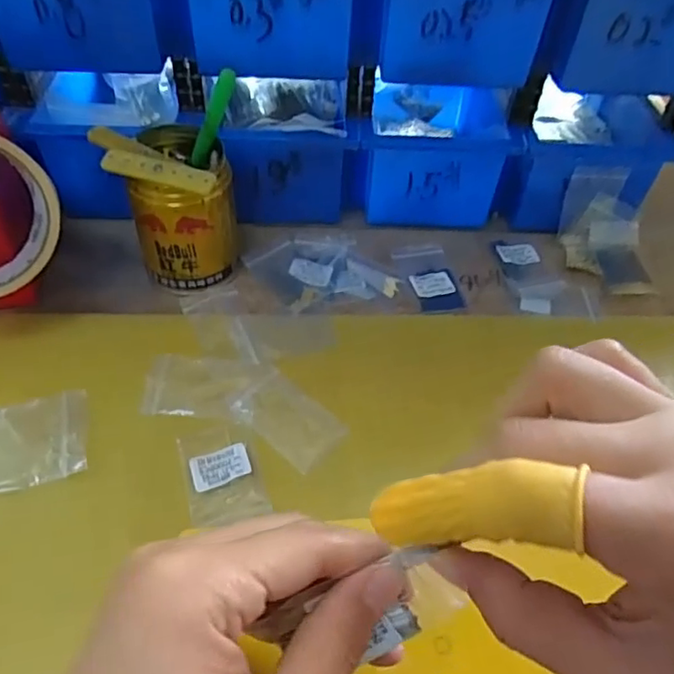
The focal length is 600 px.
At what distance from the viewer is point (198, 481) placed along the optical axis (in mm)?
309

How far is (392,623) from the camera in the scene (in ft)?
0.609

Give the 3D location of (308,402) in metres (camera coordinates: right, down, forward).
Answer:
(-0.017, 0.038, 0.346)

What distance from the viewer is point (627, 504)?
0.131 meters

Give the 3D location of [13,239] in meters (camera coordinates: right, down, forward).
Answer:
(-0.191, -0.057, 0.353)

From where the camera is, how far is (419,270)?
16.95 inches

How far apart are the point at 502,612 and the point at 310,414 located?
191mm

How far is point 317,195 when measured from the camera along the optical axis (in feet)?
1.459

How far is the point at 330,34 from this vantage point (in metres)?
0.354

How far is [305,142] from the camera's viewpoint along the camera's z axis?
408 millimetres

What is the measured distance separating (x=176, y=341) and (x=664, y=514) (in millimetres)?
291

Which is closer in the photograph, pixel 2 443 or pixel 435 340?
pixel 2 443

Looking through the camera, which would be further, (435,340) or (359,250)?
(359,250)

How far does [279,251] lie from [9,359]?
186 millimetres

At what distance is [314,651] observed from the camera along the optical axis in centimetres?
16.1

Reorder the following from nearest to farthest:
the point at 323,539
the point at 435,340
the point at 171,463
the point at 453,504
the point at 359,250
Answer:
1. the point at 453,504
2. the point at 323,539
3. the point at 171,463
4. the point at 435,340
5. the point at 359,250

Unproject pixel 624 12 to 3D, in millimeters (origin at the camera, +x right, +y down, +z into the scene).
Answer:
(168, -190, 349)

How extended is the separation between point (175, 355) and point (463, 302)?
0.198 m

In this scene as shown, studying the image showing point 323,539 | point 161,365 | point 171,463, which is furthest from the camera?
point 161,365

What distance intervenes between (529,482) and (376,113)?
1.516 ft

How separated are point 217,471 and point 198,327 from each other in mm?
100

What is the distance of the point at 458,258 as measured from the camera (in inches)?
17.43

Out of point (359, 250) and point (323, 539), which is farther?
point (359, 250)
